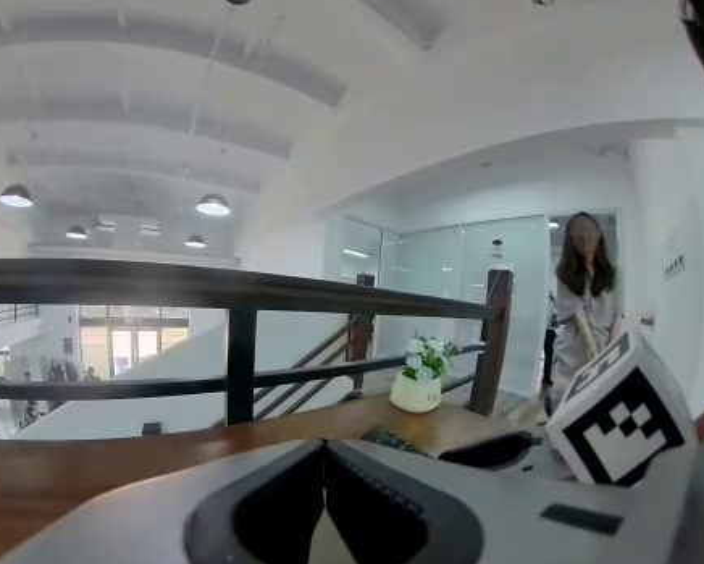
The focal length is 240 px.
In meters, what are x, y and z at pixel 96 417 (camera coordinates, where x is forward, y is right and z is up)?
(0.973, -1.768, -0.890)

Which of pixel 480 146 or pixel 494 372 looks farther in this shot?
pixel 480 146

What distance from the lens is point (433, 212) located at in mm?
4011

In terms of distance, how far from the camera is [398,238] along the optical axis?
4.75 meters

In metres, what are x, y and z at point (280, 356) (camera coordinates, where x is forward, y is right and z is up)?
(2.010, -0.628, -0.651)

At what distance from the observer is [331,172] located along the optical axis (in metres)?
3.14

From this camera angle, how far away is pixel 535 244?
9.883ft

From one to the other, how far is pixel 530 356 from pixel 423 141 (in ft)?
9.49

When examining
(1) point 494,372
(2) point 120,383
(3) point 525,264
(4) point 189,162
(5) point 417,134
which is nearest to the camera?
(2) point 120,383

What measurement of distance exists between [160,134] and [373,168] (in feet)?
11.83

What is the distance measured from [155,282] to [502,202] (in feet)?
12.77

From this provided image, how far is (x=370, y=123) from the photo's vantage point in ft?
8.70

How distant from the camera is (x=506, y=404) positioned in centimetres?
250.9

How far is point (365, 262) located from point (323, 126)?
230.4cm

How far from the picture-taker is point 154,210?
4743mm

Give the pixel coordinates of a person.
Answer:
[582, 298]

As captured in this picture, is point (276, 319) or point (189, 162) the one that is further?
point (189, 162)

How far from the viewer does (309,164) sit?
11.791 feet
